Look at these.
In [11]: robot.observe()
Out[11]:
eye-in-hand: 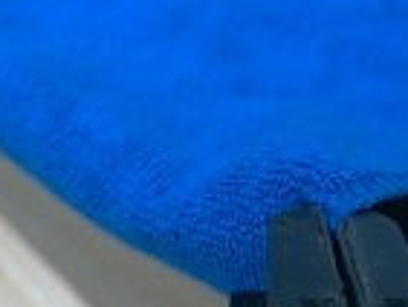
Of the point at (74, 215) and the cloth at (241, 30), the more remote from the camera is the cloth at (241, 30).
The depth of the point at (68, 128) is 18 centimeters.
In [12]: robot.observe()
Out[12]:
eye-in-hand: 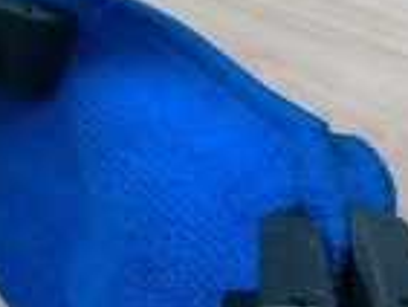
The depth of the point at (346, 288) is 9 centimeters.
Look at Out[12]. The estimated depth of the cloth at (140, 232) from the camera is 13 centimeters.
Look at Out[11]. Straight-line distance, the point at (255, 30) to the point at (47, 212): 10 centimeters.
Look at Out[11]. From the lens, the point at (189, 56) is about 23 centimeters away.
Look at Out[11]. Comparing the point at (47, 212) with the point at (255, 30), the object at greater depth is the point at (255, 30).
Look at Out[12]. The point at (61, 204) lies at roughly 15 centimeters from the camera.
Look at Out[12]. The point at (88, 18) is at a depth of 16 centimeters.
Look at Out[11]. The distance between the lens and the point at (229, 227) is 13 centimeters.
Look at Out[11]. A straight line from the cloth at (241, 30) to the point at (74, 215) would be 9 centimeters long.
